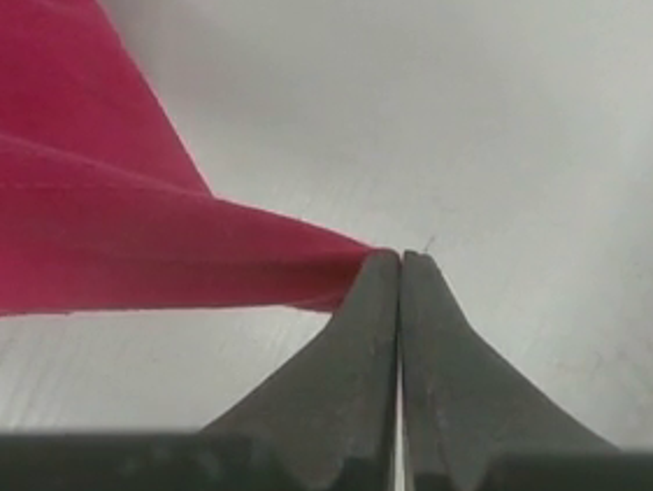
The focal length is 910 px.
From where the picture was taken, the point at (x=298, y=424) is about 0.084 meters away.
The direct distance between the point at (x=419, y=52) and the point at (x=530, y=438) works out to 0.266 meters.
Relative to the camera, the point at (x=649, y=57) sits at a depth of 0.341 meters.
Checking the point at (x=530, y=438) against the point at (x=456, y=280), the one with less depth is the point at (x=530, y=438).
